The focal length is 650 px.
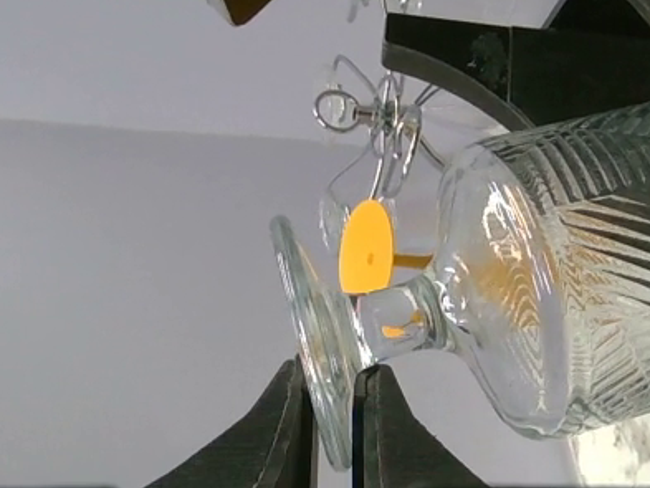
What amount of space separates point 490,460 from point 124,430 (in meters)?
0.41

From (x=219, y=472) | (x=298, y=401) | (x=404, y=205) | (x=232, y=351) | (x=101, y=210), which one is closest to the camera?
(x=219, y=472)

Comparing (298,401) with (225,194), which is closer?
(298,401)

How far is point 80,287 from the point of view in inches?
30.27

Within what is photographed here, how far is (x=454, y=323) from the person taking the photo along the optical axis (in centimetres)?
13.8

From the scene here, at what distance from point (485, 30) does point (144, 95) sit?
0.74 meters

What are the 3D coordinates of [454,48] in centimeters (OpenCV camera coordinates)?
(3.9, -5.9, 19.8)

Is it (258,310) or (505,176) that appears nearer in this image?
(505,176)

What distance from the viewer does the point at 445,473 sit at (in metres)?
0.08

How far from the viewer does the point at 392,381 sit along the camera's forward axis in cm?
12.5

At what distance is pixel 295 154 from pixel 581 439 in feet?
1.76

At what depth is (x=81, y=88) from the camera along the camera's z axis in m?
0.86

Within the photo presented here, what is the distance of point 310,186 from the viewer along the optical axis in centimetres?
91.5

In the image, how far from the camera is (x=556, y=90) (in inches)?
7.64

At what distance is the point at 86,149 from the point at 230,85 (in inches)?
8.17

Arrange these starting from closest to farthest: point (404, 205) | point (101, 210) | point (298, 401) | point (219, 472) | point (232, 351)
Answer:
point (219, 472)
point (298, 401)
point (404, 205)
point (232, 351)
point (101, 210)

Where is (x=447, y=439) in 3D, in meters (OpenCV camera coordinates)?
(0.144, 0.230, 0.742)

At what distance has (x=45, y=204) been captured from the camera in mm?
825

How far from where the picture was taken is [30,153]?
0.86 m

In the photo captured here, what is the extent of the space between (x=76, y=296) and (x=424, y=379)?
420mm

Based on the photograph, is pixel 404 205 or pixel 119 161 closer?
pixel 404 205

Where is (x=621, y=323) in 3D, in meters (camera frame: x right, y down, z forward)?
(0.053, 0.014, 0.113)
